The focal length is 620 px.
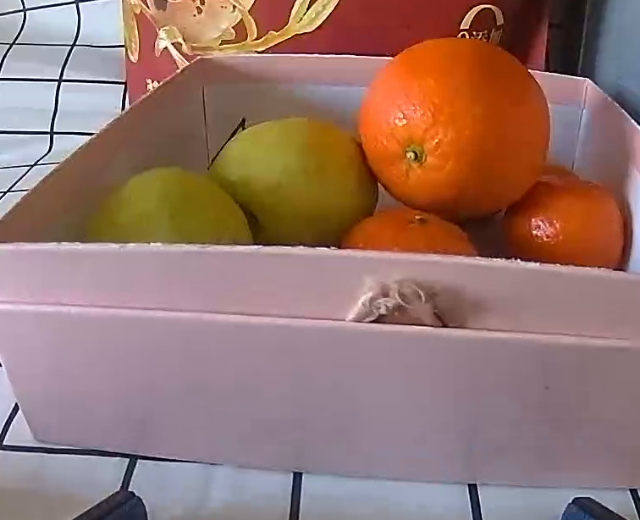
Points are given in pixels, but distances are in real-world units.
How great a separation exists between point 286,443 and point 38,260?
78mm

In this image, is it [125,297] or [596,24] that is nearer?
[125,297]

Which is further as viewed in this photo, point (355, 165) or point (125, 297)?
point (355, 165)

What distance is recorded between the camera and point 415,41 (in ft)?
0.981

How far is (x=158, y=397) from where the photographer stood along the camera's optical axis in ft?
0.513

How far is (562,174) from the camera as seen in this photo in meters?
0.249

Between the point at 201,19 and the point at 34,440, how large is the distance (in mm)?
236

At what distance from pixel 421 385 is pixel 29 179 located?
0.306 meters

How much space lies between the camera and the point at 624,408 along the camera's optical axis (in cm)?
14.1

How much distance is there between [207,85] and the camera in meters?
0.305

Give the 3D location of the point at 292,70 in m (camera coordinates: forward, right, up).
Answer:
(0.300, -0.014, 0.092)

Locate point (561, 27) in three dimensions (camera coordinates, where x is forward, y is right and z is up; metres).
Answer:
(0.318, 0.130, 0.133)

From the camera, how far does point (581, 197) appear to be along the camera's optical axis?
0.726ft

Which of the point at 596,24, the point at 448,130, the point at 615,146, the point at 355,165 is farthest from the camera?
the point at 596,24

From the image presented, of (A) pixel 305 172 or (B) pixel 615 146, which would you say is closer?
(A) pixel 305 172

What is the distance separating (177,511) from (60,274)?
2.68 inches

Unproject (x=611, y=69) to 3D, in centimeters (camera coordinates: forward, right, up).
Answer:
(29.9, 15.0, 10.5)

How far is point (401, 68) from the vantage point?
21.4 cm

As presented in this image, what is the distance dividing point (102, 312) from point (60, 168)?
0.199ft

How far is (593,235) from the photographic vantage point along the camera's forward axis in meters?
0.216

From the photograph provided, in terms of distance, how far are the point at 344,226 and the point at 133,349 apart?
3.73 inches

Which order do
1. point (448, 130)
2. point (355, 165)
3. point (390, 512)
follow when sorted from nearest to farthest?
point (390, 512), point (448, 130), point (355, 165)

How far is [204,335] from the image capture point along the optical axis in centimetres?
14.4
